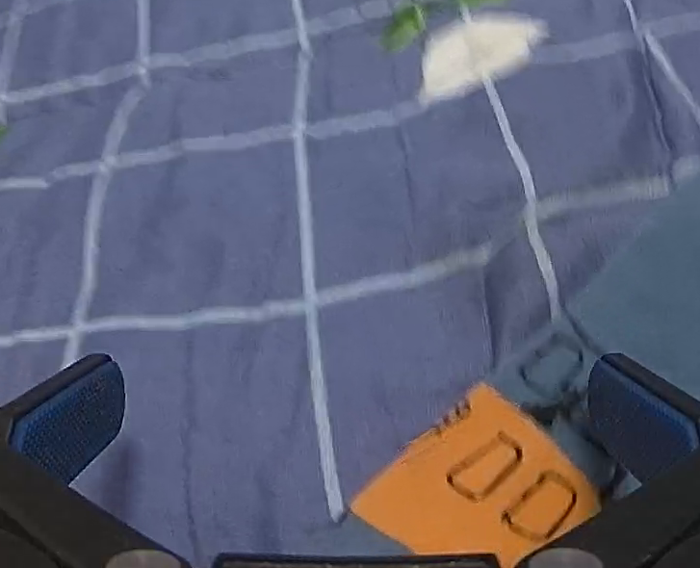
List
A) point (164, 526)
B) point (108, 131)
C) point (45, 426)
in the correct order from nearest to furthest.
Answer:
point (45, 426), point (164, 526), point (108, 131)

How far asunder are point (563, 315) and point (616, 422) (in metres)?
0.055

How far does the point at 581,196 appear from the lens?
19.9 centimetres

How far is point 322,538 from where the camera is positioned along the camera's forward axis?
15.6cm

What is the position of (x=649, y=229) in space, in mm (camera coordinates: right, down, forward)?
(83, -13, 188)

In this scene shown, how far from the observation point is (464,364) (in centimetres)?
17.7

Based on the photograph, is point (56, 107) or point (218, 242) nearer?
point (218, 242)

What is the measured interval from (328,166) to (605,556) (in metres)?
0.175

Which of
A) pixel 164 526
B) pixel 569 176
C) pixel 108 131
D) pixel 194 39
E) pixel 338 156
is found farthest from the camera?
pixel 194 39

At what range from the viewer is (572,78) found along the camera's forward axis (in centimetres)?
22.9

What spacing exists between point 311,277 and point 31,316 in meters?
0.085

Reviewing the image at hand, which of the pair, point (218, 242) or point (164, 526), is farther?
point (218, 242)

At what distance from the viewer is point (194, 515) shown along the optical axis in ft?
0.529

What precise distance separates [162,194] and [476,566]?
18.5 centimetres

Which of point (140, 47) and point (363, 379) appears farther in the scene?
point (140, 47)

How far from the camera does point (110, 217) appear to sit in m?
0.222

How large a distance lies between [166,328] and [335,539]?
0.075m

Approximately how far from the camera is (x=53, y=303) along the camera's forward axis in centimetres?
20.2

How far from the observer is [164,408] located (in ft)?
0.586

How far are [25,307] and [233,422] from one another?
78 mm

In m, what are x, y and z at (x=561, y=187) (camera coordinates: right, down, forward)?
(0.061, -0.027, 0.202)

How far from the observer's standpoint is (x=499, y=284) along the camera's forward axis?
188mm

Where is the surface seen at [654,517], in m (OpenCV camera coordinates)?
(0.032, 0.026, 0.071)
